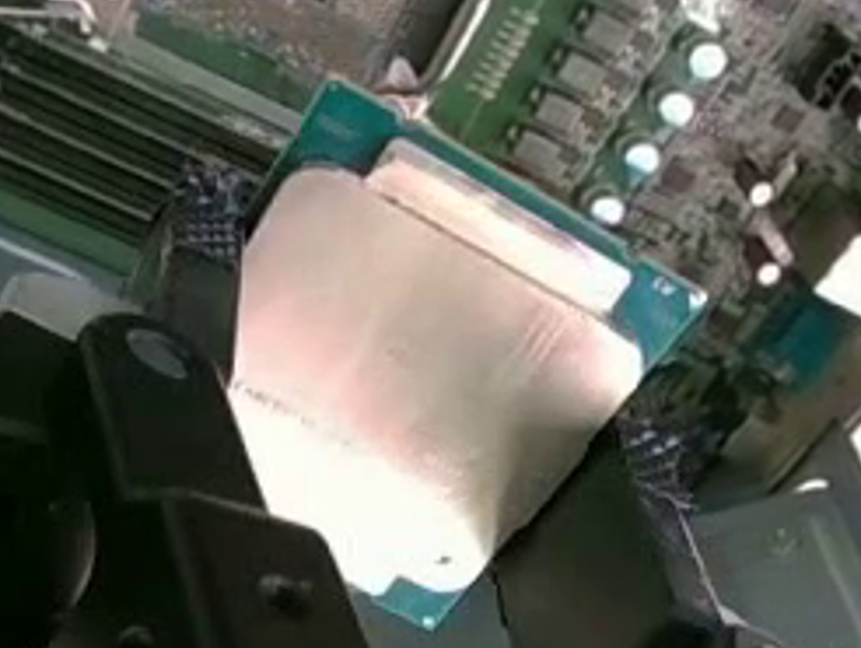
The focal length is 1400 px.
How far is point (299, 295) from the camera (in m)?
0.140
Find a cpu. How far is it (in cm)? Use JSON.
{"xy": [425, 383], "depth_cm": 14.4}
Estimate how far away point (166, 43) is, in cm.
31.6
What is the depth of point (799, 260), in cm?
33.3
